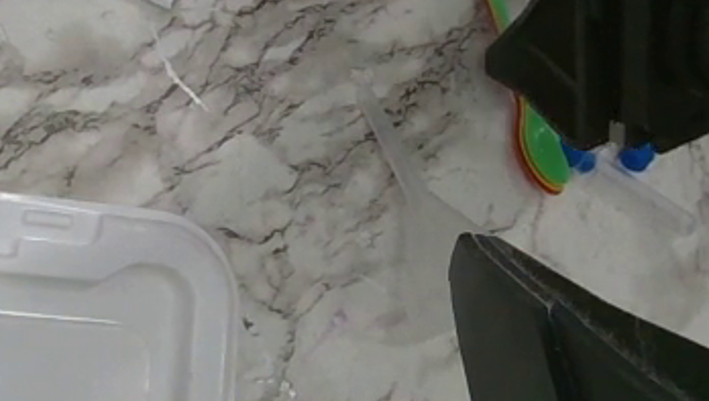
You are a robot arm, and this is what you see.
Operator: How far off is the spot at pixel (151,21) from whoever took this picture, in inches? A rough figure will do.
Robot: 13 in or so.
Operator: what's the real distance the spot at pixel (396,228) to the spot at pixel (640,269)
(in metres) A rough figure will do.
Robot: I'd say 0.13 m.
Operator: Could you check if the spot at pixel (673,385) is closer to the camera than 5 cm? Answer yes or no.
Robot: no
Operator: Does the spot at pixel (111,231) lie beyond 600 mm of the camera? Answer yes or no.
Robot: no
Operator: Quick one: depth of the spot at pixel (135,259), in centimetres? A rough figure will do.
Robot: It's about 30 cm away.
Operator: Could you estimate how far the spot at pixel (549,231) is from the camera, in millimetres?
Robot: It's 409 mm away.
